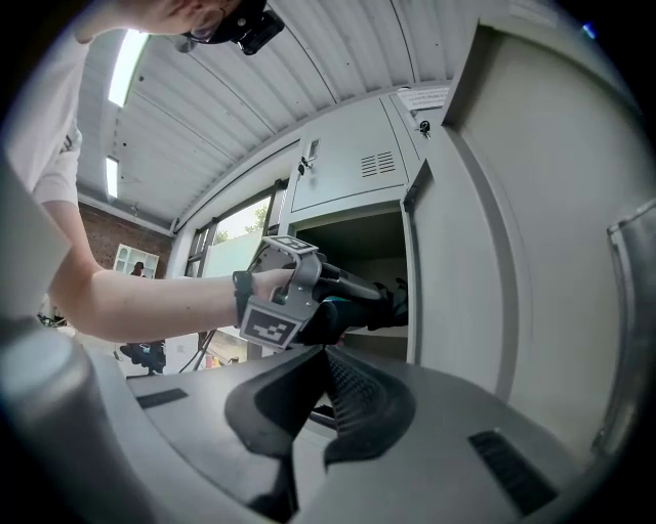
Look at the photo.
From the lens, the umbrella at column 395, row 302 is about 24.7 cm away.
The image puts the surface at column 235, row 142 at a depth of 135.0 cm.
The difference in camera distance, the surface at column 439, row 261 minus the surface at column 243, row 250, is -151.7 cm.
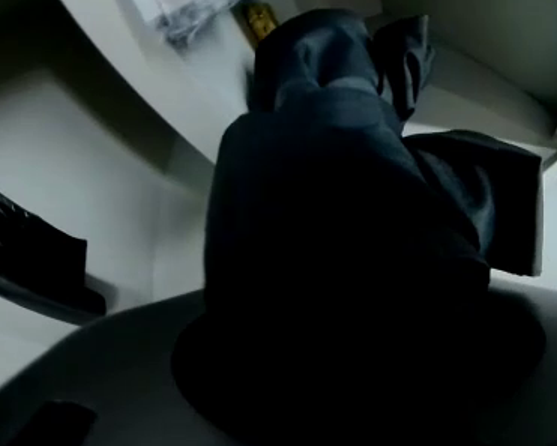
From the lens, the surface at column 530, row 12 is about 4.6 cm away.
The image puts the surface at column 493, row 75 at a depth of 12.6 cm.
